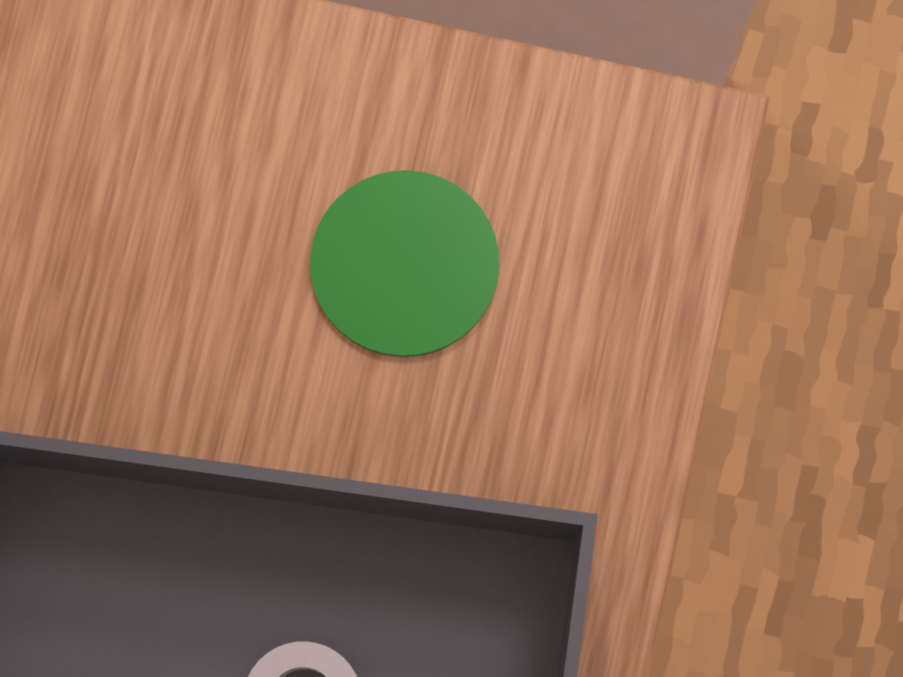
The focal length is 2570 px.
Say whether the spot at pixel column 558, row 125 is located less than 1m from the camera that shot this.
nope
Can you estimate how far the coaster at column 404, row 263 is from the spot at pixel column 686, row 18?
about 0.68m
Work out how far the coaster at column 404, row 263 is from the camera's viewpoint.
about 1.25m
Of the spot at pixel column 567, row 598 and the spot at pixel column 686, row 18, which one is farther from the camera?
the spot at pixel column 686, row 18
What's the z-distance of the spot at pixel column 683, row 279 from the camera?
about 1.25m
The spot at pixel column 463, row 247 is how far from the camera?
about 1.25m
Report the depth value at the spot at pixel column 221, row 471.
about 1.16m
How far from the camera would you say the spot at pixel column 454, row 557 is?
about 1.23m
